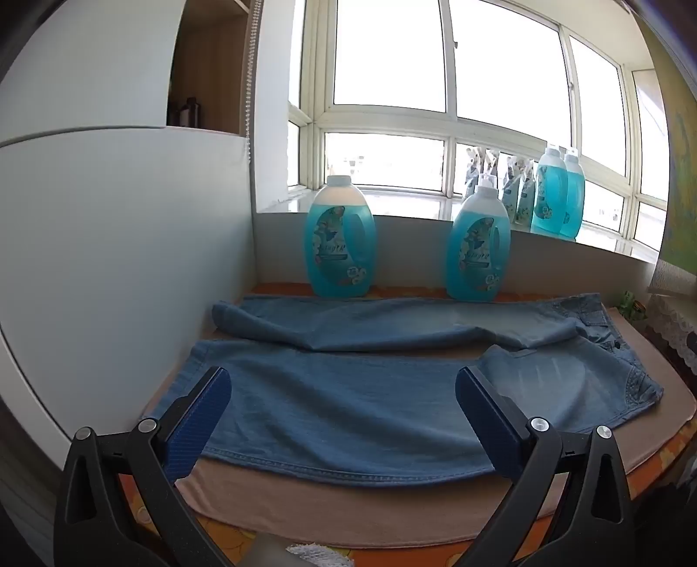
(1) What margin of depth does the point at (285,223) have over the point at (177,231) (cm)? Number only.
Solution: 28.6
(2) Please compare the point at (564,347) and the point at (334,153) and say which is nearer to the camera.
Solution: point at (564,347)
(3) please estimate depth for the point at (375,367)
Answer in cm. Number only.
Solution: 39.6
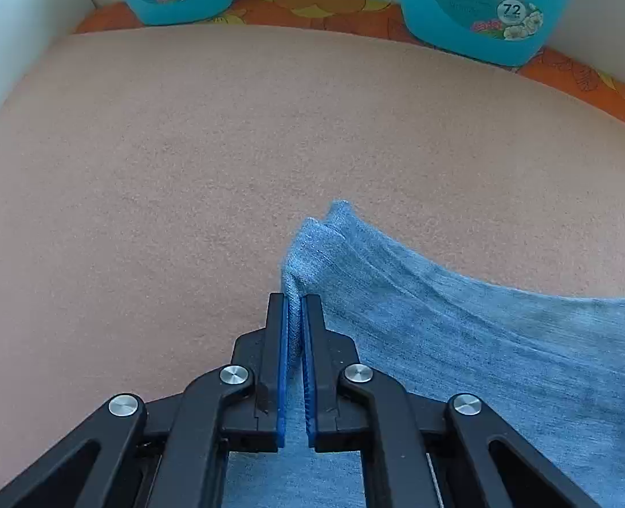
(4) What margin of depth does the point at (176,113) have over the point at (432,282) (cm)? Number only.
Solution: 8.0
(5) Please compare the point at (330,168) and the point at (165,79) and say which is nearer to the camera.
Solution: point at (330,168)
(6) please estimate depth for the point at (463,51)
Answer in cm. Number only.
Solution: 27.7
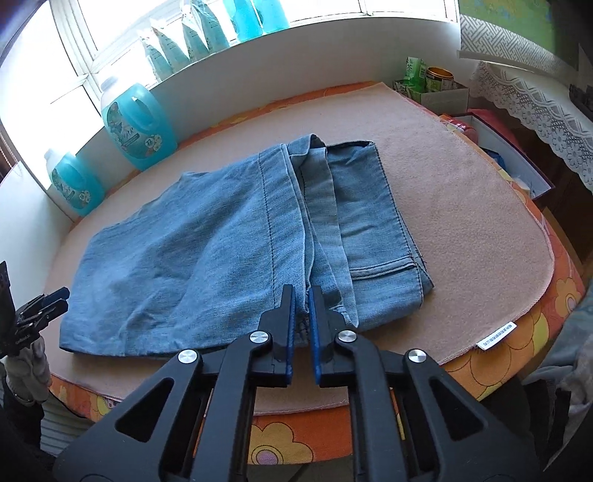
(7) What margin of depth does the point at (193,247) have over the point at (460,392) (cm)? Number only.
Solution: 17.7
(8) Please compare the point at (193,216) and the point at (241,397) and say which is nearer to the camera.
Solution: point at (241,397)
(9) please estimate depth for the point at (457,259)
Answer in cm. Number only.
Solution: 17.1
